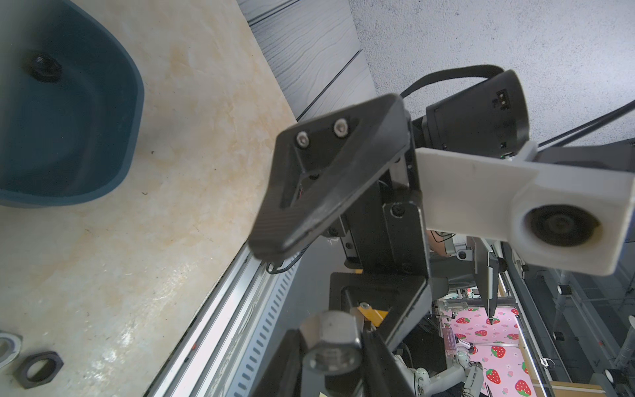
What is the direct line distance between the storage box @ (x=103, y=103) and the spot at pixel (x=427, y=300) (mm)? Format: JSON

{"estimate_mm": 342}

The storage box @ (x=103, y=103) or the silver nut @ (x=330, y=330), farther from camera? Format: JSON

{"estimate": "storage box"}

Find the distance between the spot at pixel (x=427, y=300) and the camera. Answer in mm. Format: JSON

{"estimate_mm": 134}

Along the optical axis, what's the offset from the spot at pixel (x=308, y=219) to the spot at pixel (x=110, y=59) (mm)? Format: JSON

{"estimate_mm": 140}

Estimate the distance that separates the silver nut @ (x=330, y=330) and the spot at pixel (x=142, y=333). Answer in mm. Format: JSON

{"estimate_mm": 262}

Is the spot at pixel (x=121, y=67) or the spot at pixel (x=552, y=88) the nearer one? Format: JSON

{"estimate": "spot at pixel (x=121, y=67)"}

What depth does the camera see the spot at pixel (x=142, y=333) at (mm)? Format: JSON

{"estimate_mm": 235}

